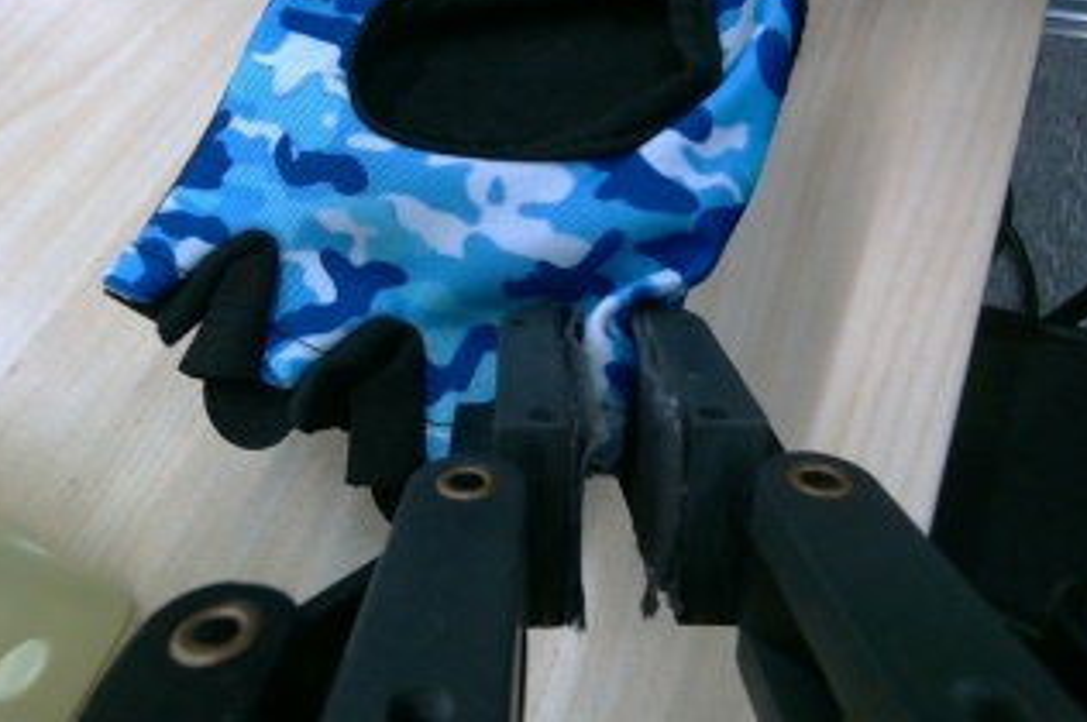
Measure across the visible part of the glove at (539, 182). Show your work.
Actual size ~ 6.9 cm
Endpoints: (251, 36), (711, 269)
Size in the image = sqrt((711 - 251)**2 + (269 - 36)**2) = 516 px
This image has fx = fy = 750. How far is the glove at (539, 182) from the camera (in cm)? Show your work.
Distance = focal length * actual size / size in the image = 750 * 6.9 / 516 = 10.0 cm
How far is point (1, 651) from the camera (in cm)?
10.8
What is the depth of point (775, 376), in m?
0.14
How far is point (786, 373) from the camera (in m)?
0.14
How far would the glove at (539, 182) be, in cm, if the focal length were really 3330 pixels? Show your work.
Distance = focal length * actual size / size in the image = 3330 * 6.9 / 516 = 44.5 cm
